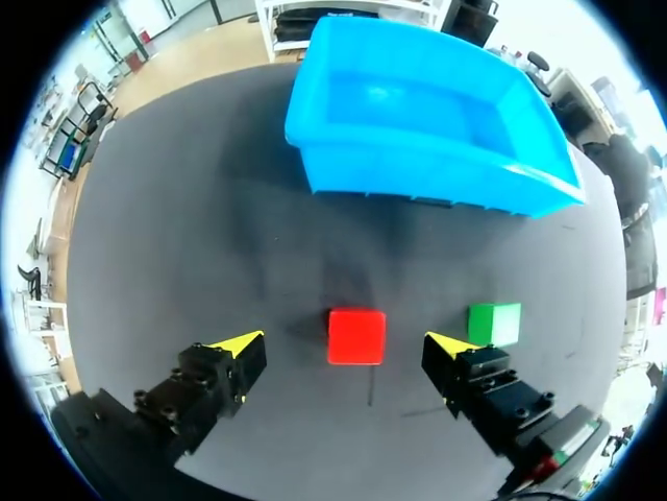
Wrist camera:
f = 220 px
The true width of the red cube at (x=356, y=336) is three centimetres.
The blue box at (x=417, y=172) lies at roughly eleven centimetres from the camera.
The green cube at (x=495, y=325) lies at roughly eleven centimetres from the camera.
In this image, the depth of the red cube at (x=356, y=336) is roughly eleven centimetres.
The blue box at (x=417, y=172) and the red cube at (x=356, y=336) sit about ten centimetres from each other.
